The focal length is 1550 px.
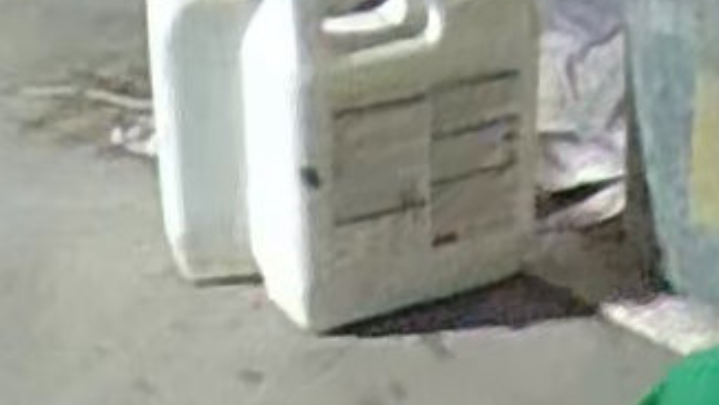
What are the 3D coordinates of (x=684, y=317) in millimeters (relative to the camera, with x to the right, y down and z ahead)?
(238, 84, 1118)

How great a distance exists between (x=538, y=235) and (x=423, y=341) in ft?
0.528

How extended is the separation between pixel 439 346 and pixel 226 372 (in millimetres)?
153

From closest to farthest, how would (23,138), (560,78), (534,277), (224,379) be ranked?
(224,379) → (534,277) → (23,138) → (560,78)

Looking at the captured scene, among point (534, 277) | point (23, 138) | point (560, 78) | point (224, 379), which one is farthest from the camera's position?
point (560, 78)

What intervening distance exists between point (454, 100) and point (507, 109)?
57mm

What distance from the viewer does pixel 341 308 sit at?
113.5cm

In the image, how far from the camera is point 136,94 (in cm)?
150.5

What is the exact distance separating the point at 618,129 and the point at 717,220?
33.3 centimetres

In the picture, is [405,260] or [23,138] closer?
[405,260]

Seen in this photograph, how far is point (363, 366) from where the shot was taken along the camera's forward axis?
108.8cm

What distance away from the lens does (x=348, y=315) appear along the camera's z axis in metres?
1.141

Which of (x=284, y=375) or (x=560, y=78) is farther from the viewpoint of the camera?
(x=560, y=78)

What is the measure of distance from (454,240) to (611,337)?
13.6 cm

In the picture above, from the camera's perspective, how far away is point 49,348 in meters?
1.067

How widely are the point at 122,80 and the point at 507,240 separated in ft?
1.658

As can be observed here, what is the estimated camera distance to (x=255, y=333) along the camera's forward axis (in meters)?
1.144

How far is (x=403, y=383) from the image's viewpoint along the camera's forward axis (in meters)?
1.057

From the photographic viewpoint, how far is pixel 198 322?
1.147 meters

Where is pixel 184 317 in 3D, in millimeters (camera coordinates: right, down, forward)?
(-128, 84, 1150)

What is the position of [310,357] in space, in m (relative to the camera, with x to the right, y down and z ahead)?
(-0.034, 0.110, 1.103)

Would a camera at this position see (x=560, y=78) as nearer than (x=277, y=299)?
No

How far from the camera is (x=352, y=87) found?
3.507 ft
